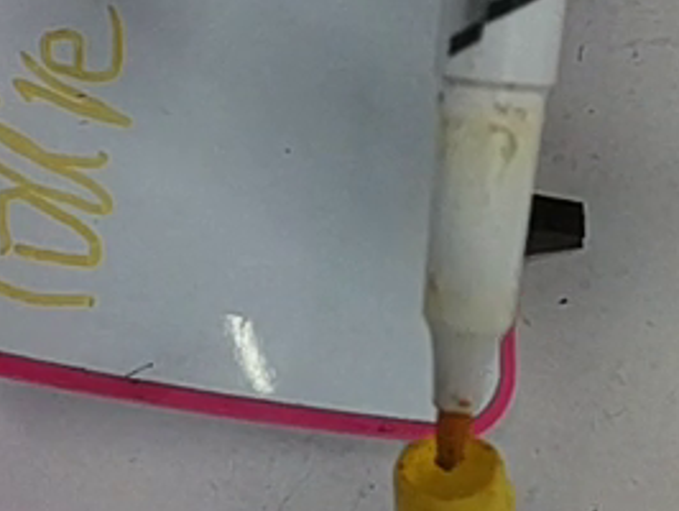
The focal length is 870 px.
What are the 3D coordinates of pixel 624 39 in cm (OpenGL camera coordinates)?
(11.5, 8.7, -33.1)

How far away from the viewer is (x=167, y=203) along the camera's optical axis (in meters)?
0.251

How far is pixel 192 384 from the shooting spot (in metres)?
0.237

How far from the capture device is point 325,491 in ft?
1.086

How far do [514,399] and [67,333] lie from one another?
6.24 inches

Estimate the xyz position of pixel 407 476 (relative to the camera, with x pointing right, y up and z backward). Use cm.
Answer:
(0.6, -2.1, -8.3)

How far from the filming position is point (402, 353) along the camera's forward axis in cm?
26.5

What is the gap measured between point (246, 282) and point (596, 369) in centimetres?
12.7

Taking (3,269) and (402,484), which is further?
(3,269)

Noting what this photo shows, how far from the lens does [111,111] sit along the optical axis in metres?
0.252

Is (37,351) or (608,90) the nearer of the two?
(37,351)

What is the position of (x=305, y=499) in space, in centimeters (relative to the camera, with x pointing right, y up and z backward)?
(-1.5, -9.6, -33.4)

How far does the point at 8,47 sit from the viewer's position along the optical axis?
0.802ft

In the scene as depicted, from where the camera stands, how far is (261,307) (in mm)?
252

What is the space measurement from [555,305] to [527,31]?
0.257 metres

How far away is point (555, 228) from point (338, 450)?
12.1 centimetres

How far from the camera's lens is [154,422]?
386mm

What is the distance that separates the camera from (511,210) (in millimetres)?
69

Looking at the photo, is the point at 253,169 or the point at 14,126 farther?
the point at 253,169

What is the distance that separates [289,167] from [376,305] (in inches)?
1.99

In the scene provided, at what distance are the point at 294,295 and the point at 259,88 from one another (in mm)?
69

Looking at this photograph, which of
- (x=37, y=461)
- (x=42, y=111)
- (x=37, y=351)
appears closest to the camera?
(x=37, y=351)

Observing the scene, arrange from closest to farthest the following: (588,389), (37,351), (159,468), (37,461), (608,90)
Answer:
(37,351)
(588,389)
(608,90)
(159,468)
(37,461)
